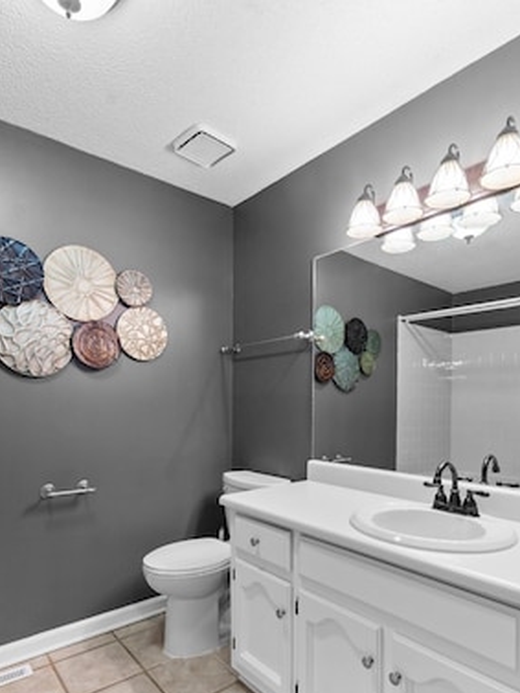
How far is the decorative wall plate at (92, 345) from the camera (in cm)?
214.8
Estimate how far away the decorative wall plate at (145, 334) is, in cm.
230.1
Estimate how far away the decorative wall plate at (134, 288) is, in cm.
227.0
